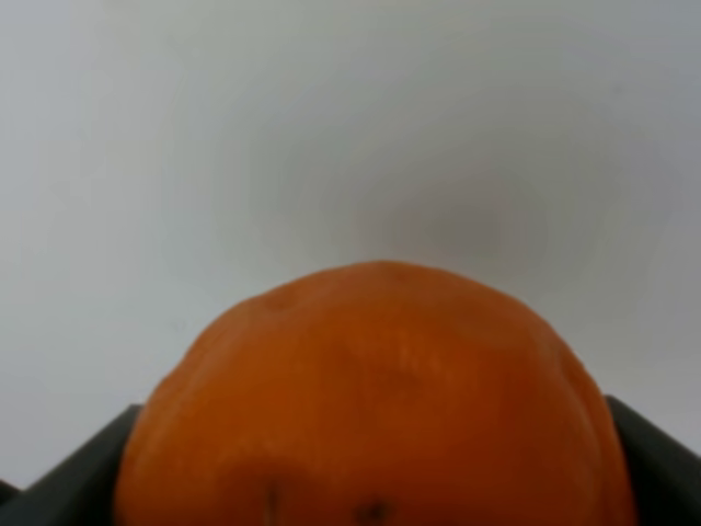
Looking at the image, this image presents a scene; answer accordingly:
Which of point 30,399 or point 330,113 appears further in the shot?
point 30,399

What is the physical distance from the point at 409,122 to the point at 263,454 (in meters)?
0.10

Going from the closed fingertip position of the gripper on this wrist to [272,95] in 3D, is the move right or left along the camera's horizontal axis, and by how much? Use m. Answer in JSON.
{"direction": "left", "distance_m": 0.022}

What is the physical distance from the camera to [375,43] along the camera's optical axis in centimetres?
14.7

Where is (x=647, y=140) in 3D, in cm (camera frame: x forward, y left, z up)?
(15.6, -7.0, 3.0)

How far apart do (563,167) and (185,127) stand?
9.1 centimetres

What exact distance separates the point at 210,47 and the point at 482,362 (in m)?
0.10

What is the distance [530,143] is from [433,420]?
0.10m

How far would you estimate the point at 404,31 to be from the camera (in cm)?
14.6

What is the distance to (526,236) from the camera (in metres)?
0.17

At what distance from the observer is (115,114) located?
0.513 feet

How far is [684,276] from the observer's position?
17.4cm

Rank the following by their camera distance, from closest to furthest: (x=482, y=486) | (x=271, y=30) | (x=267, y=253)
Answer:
(x=482, y=486) < (x=271, y=30) < (x=267, y=253)

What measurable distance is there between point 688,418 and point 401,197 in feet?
0.36

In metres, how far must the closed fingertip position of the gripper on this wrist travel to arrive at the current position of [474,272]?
0.07

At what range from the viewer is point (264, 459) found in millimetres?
77

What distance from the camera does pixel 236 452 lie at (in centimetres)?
7.8

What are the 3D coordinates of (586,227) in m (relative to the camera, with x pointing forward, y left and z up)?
(0.166, -0.060, 0.010)

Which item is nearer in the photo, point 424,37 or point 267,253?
point 424,37

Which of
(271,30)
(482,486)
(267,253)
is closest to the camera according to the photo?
(482,486)

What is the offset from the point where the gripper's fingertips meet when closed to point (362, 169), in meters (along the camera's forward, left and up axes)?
(0.041, 0.001, 0.055)

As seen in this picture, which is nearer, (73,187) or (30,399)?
(73,187)

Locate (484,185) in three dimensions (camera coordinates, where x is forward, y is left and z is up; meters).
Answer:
(0.161, -0.033, 0.020)

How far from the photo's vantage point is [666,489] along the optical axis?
0.09 m

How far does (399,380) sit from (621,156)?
0.348 ft

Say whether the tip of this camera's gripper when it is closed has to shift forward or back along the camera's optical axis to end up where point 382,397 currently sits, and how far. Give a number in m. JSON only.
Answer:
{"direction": "back", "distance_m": 0.041}

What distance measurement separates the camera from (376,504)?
0.08 m
